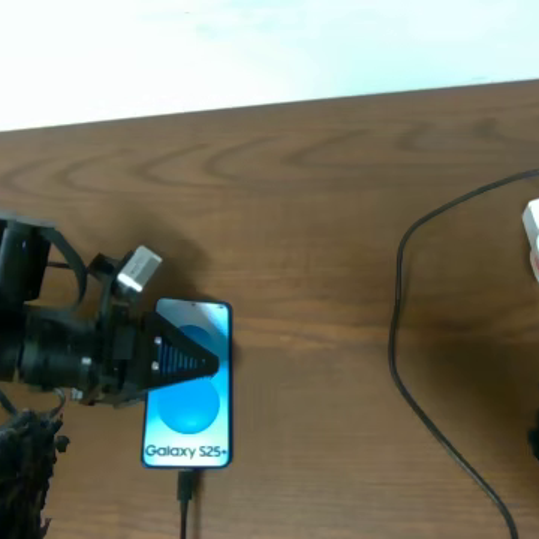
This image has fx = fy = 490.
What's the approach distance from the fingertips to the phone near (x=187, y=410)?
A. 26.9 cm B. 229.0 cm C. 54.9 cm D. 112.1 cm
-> A
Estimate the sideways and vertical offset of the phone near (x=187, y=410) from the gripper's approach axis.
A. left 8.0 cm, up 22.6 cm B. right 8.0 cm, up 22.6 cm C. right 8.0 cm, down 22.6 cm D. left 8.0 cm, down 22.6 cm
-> D
